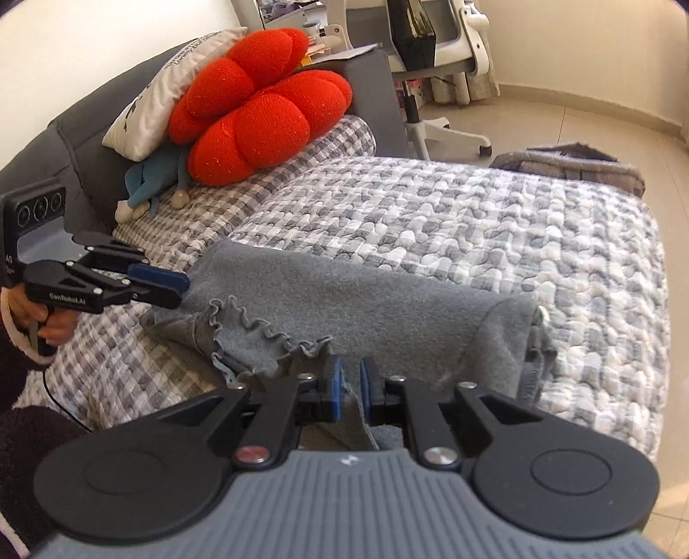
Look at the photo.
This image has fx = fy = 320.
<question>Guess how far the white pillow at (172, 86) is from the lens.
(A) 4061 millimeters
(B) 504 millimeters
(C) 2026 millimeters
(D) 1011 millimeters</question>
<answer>(B)</answer>
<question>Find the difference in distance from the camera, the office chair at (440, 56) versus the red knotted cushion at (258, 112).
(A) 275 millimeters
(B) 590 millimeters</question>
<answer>(A)</answer>
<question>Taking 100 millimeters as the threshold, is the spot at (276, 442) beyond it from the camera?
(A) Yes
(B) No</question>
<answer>(B)</answer>
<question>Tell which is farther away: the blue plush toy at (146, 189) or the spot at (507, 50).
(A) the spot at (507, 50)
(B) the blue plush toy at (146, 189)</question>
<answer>(A)</answer>
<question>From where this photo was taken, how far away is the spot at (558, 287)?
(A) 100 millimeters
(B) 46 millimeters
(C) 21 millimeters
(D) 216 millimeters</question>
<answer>(D)</answer>
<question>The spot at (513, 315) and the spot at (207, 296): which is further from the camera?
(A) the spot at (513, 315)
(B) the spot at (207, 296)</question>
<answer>(B)</answer>
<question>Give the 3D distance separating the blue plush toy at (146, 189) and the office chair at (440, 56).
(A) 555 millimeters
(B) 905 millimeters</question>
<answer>(B)</answer>
